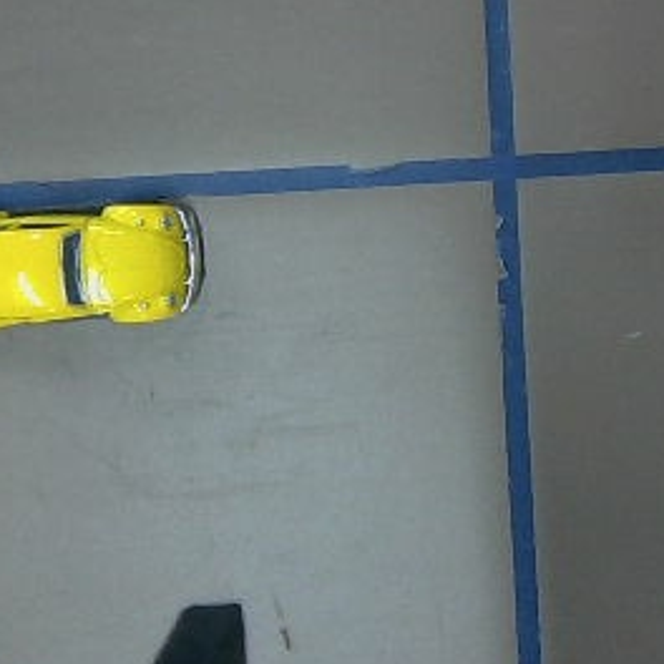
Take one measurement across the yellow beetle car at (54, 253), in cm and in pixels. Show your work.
True size ≈ 4.2 cm
Edges: (53, 214), (57, 320)
Apparent size = √((57 - 53)² + (320 - 214)²) = 106 px
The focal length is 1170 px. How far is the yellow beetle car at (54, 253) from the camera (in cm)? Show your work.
Distance from the camera = focal length × true size / apparent size = 1170 × 4.2 / 106 = 46.4 cm
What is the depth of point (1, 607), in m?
0.495
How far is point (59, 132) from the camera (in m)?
0.487
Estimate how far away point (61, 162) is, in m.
0.488
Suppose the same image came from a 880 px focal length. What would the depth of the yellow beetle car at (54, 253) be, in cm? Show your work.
Distance from the camera = focal length × true size / apparent size = 880 × 4.2 / 106 = 34.9 cm
